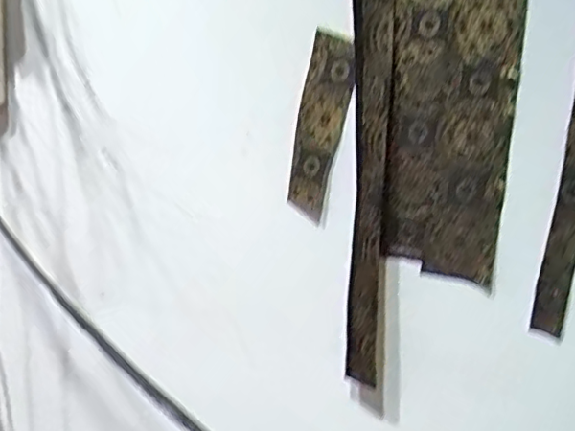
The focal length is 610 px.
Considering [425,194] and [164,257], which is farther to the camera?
[164,257]

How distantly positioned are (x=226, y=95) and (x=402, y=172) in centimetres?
20.2

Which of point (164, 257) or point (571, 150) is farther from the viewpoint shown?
point (164, 257)

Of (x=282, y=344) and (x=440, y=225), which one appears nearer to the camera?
(x=440, y=225)

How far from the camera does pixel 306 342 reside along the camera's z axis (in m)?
0.637

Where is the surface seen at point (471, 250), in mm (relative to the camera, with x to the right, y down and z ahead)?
(163, 31, 542)

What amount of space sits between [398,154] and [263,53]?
171 millimetres

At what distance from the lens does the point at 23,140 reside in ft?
2.440

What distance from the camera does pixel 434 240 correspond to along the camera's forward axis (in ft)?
1.886

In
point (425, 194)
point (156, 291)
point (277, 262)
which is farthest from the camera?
point (156, 291)

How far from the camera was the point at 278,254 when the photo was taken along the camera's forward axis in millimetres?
635

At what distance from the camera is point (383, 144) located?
557 millimetres

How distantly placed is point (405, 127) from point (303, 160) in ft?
0.340

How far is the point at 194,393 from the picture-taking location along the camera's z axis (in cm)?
70.9

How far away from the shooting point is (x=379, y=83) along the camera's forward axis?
0.567 meters

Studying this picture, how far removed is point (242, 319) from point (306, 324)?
7.9 centimetres

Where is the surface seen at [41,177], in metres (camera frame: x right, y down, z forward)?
(-0.297, -0.046, 0.739)

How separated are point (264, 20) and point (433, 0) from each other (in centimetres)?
17.0

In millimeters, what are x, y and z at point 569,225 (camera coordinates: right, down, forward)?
(258, 9, 560)

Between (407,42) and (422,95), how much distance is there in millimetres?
51

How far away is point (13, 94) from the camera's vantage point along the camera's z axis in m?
0.741

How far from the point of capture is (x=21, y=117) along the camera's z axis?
29.14 inches

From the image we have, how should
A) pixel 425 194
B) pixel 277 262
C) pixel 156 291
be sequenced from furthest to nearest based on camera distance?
pixel 156 291 > pixel 277 262 > pixel 425 194
